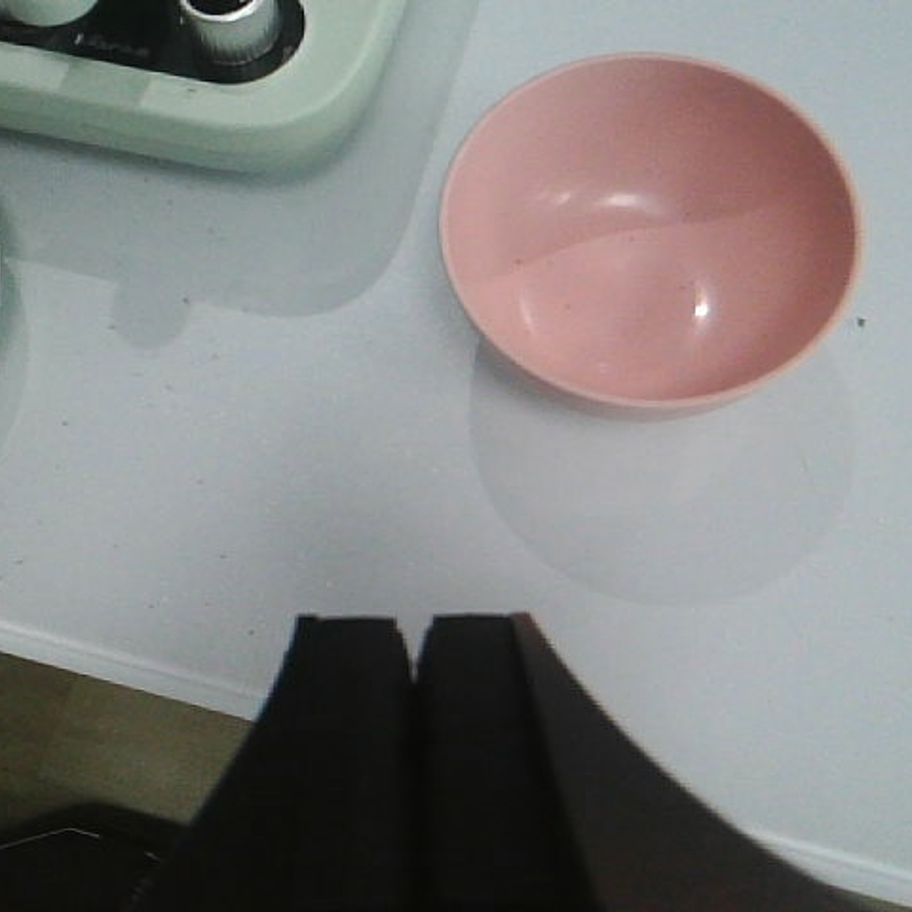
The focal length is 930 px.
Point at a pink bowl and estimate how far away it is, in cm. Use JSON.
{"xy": [650, 223], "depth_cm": 35.8}
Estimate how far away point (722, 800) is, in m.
0.29
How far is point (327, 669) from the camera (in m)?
0.10
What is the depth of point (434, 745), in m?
0.09
